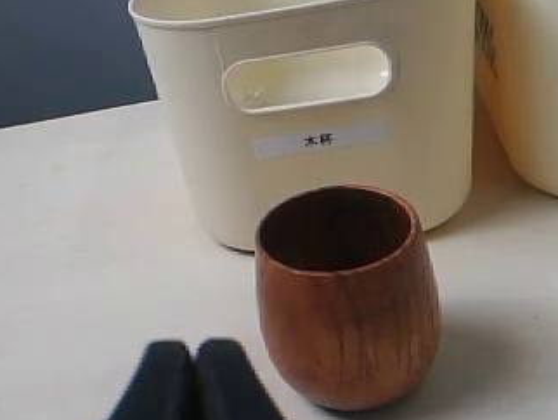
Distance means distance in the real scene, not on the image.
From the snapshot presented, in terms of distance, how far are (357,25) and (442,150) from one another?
95 millimetres

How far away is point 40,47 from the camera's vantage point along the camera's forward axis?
1.012 meters

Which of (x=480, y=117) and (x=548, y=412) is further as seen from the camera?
(x=480, y=117)

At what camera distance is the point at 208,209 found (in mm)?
504

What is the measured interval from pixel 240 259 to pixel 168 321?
0.211 feet

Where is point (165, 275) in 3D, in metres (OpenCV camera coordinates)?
(-0.068, 0.039, 0.506)

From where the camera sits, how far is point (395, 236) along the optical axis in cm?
39.8

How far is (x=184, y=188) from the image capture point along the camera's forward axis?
0.577 meters

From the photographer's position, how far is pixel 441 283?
46.7cm

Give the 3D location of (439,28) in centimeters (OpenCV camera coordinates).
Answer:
(8.0, -9.2, 44.1)

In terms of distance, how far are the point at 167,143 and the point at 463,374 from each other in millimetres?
324

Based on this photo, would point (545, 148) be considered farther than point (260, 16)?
Yes

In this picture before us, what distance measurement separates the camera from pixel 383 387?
37.0 cm

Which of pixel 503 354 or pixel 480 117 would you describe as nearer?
pixel 503 354

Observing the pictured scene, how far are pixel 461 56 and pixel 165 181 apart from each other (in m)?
0.235

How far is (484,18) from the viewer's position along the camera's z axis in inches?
20.46

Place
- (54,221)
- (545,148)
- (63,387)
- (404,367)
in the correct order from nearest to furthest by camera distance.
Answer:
1. (404,367)
2. (63,387)
3. (545,148)
4. (54,221)

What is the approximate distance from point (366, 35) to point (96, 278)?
0.218 m

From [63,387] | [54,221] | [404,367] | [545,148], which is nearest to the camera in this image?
[404,367]

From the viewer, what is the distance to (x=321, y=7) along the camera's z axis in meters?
0.417

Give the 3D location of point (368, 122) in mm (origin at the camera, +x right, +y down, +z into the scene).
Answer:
(47, -47, 459)

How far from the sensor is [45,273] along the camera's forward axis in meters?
0.525

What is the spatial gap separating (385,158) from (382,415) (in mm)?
144
